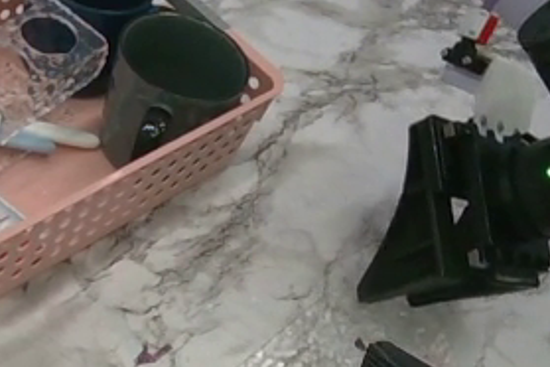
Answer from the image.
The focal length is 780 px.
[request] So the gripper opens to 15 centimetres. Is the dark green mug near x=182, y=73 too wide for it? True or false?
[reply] False.
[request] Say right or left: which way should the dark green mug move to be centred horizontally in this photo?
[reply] Right.
